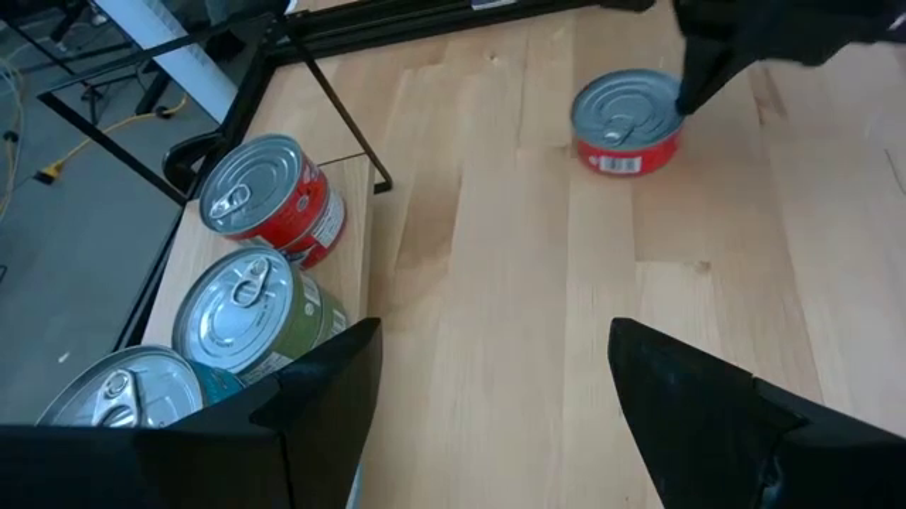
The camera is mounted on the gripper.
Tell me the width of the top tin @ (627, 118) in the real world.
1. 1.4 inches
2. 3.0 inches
2.
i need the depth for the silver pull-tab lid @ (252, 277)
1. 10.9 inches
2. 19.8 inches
1.
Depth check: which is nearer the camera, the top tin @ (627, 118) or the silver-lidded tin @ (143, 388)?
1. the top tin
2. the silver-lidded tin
2.
